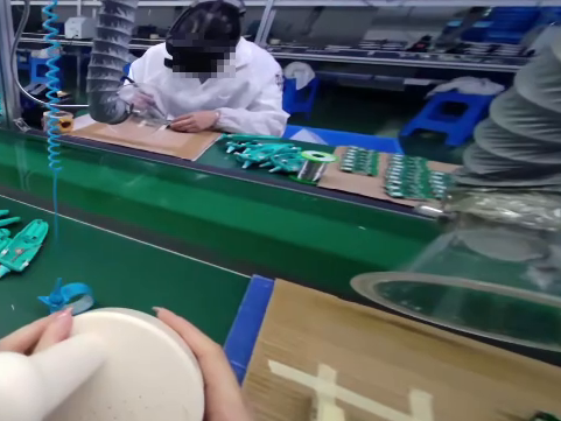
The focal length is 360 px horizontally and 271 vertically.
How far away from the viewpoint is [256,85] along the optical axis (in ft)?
3.836

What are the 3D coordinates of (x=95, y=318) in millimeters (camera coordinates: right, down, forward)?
(-105, 93, 215)

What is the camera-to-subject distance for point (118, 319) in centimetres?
21.5

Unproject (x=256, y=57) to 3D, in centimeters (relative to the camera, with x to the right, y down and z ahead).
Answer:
(-5.1, -59.1, 114.5)

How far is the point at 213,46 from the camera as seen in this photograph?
3.097ft

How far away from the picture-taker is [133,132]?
0.965 m

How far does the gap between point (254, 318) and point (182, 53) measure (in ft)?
2.900

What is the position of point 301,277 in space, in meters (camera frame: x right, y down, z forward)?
(0.024, 0.132, 0.652)

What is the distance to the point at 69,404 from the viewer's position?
0.653 ft

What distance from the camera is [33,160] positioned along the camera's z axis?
35.78 inches

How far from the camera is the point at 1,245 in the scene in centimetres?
42.8

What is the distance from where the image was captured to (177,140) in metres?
0.983

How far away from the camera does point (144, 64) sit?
3.713ft
